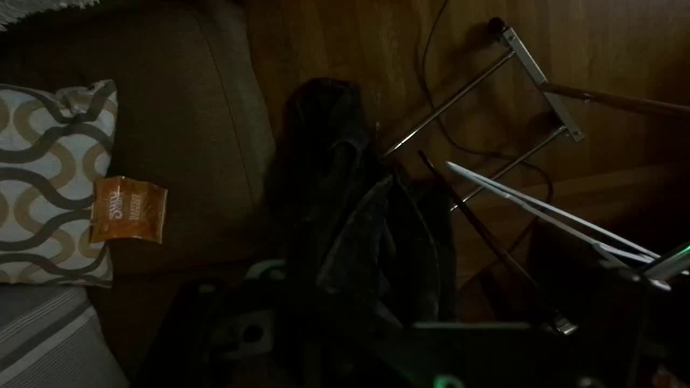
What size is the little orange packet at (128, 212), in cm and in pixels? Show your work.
Actual size ≈ 12.4 cm
Endpoints: (126, 238), (132, 179)
Apparent size = √((132 − 126)² + (238 − 179)²) = 59 px
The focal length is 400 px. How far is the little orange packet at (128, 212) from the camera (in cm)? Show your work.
Depth = focal length × actual size ÷ apparent size = 400 × 12.4 ÷ 59 = 84.1 cm
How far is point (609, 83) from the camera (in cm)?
115.0
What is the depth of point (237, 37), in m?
1.054
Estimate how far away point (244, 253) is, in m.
0.903
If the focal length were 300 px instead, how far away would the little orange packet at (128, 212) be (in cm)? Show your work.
Depth = focal length × actual size ÷ apparent size = 300 × 12.4 ÷ 59 = 63.1 cm
